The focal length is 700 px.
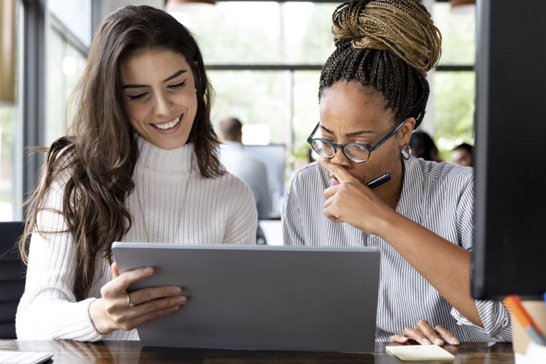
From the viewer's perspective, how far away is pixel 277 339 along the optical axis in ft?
3.82

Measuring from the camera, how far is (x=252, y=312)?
3.66 ft

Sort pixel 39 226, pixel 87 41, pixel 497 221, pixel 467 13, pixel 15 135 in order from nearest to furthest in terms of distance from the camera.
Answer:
pixel 497 221 → pixel 39 226 → pixel 15 135 → pixel 467 13 → pixel 87 41

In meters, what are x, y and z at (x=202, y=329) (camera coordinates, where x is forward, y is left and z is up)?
(1.16, 0.12, -0.24)

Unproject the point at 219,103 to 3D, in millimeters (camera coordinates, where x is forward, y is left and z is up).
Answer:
(7769, 599, 872)

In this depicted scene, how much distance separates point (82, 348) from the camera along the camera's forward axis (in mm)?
1201

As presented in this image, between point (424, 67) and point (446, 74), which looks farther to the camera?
point (446, 74)

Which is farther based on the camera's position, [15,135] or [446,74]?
[446,74]

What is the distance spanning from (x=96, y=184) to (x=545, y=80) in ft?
3.71

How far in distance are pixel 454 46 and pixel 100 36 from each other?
6.84m

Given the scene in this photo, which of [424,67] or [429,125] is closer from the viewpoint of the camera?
[424,67]

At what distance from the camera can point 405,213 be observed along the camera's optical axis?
1708mm

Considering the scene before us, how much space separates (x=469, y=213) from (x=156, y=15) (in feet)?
2.93

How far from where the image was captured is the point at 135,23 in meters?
1.69

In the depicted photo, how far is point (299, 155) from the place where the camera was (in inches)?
196

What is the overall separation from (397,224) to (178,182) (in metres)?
0.60

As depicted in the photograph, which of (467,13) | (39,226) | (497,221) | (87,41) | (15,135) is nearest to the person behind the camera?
(497,221)

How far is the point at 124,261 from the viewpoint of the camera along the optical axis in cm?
106

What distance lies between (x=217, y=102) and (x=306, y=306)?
21.9 ft

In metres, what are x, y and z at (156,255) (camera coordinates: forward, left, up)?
(1.04, 0.17, -0.11)

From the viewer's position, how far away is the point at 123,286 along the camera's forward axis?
109cm

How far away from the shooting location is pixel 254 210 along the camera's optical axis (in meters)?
1.87

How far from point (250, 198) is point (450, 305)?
59 centimetres
